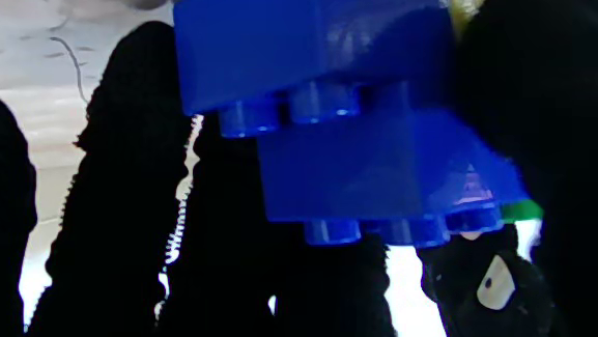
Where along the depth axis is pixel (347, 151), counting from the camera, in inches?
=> Relative to the camera, pixel (347, 151) sits at a depth of 3.4in.
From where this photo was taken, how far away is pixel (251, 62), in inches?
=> From the viewpoint of this photo, pixel (251, 62) is 3.2in away.
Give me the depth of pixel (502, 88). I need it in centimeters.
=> The estimated depth of pixel (502, 88) from the camera is 7.8cm.
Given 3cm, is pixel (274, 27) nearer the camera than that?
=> no
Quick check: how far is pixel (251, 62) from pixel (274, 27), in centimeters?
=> Pixel (274, 27) lies at a distance from pixel (251, 62) of about 0.6cm.
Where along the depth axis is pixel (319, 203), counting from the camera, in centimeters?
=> Pixel (319, 203) is at a depth of 8.9cm.
